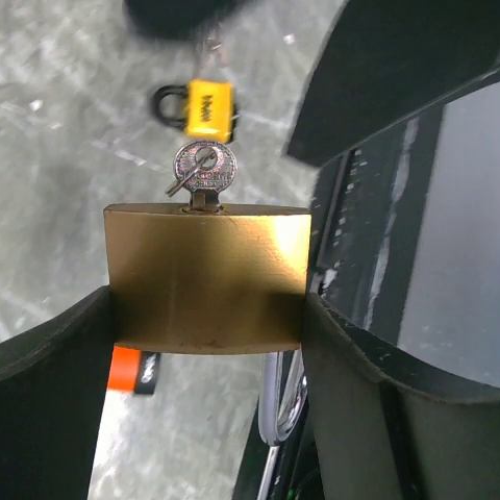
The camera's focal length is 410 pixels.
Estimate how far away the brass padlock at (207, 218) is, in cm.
13.6
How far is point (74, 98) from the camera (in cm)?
30.8
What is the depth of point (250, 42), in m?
0.376
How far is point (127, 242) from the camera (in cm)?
13.0
